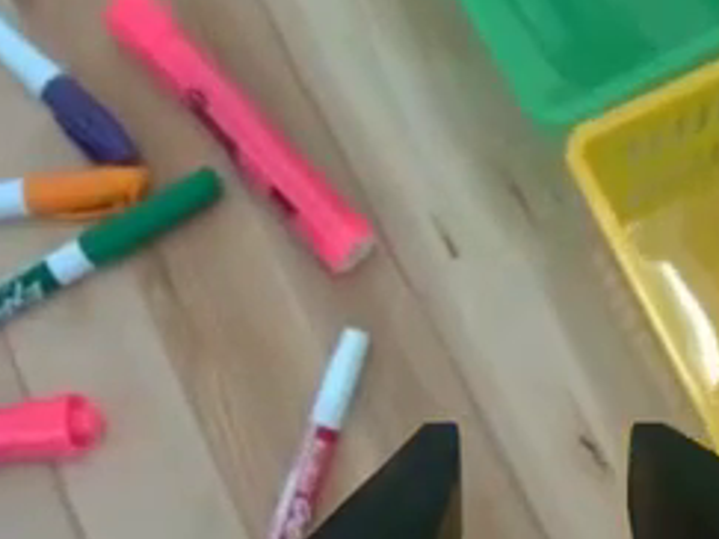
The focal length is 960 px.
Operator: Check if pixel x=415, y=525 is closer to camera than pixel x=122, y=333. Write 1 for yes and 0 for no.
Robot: 1
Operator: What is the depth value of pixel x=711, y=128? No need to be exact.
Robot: Approximately 26 cm.
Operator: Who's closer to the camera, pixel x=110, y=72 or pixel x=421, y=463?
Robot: Pixel x=421, y=463 is in front.
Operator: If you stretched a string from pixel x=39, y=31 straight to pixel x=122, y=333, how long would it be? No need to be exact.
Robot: About 11 cm.
